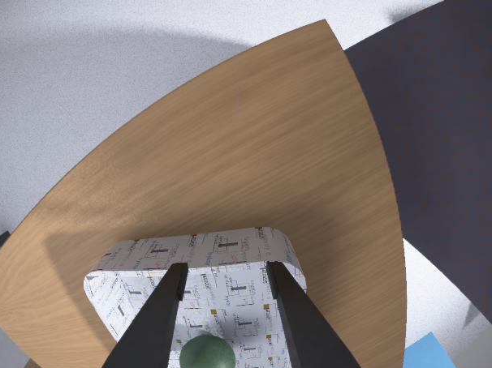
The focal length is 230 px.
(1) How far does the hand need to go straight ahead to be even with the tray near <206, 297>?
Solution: ~5.5 cm
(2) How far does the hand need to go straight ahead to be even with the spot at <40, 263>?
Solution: ~6.7 cm
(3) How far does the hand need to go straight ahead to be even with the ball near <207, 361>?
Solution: ~1.1 cm
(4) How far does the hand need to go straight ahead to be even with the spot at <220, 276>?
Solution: ~5.5 cm
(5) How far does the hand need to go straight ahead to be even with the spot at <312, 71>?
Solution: ~5.9 cm
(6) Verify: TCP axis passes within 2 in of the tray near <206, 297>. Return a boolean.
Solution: false
